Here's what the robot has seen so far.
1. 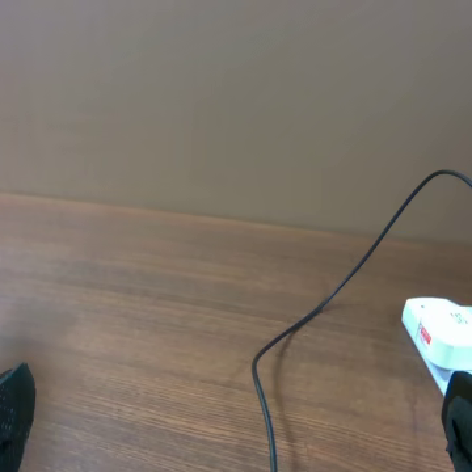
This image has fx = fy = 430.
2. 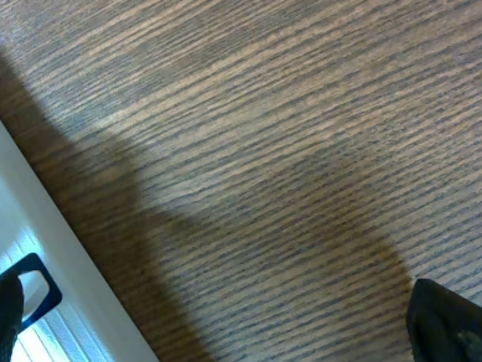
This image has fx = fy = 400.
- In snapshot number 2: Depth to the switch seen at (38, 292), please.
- The switch seen at (38, 292) appears at a camera distance of 10.3 centimeters.
